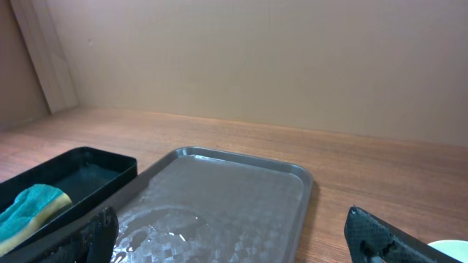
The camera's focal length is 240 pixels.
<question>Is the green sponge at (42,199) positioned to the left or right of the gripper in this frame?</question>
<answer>left</answer>
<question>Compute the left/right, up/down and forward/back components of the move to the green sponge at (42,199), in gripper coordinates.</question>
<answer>left: 11.8 in, down: 7.2 in and forward: 8.6 in</answer>
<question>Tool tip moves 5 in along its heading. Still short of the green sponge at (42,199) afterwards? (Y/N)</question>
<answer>Y</answer>
